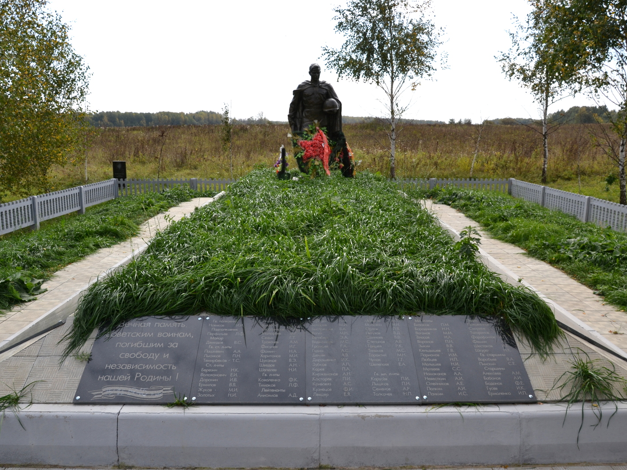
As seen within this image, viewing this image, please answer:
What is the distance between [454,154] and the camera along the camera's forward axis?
2251 cm

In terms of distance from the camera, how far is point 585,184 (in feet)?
54.8

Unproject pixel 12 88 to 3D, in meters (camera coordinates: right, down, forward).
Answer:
(-6.33, -3.07, 9.88)

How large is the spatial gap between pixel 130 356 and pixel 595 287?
5.75 meters

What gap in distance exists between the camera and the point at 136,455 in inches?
113

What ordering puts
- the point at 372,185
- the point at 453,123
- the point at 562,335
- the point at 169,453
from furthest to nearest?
the point at 453,123, the point at 372,185, the point at 562,335, the point at 169,453

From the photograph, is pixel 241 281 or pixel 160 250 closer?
pixel 241 281

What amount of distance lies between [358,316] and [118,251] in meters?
5.77

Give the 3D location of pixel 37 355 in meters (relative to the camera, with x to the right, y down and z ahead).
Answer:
(-1.93, 0.84, 3.29)

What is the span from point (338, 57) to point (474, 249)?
15.4 m

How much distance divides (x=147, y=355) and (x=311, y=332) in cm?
116

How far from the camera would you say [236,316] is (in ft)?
11.7

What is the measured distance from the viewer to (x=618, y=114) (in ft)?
37.2

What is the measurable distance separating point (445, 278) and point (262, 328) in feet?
5.00

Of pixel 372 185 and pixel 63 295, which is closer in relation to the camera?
pixel 63 295

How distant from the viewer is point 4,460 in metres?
2.90

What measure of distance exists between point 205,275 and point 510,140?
28.1 meters

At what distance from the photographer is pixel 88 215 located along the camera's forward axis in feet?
37.3

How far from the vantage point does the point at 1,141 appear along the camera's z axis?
31.5ft

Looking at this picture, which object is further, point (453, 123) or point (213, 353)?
point (453, 123)

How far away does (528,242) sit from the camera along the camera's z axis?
27.3ft

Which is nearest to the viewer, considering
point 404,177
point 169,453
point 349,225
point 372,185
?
point 169,453

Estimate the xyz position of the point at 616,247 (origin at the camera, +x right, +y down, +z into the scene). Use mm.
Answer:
(4443, 181, 7055)
